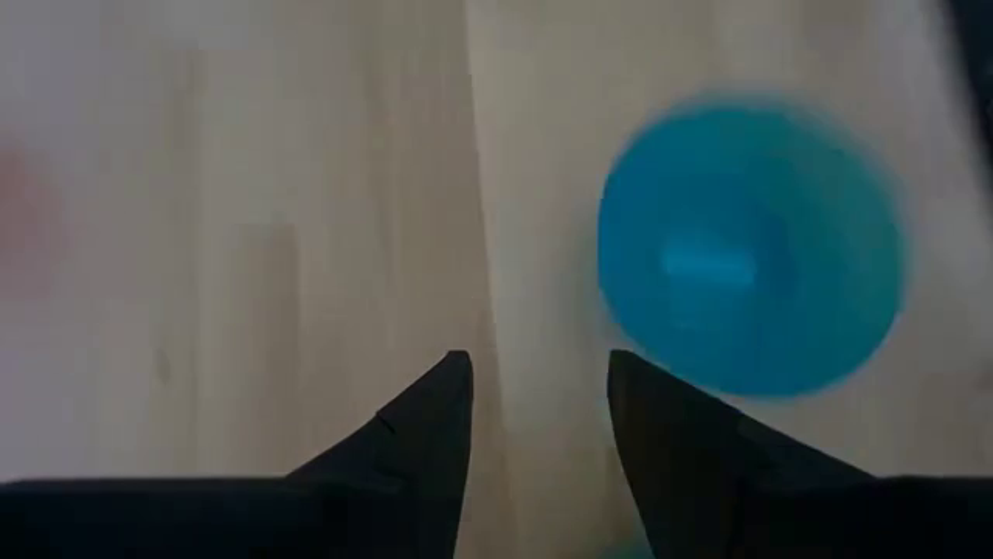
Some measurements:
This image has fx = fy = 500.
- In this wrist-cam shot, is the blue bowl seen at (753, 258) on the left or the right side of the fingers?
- Right
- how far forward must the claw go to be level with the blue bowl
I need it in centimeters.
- 12.7 cm
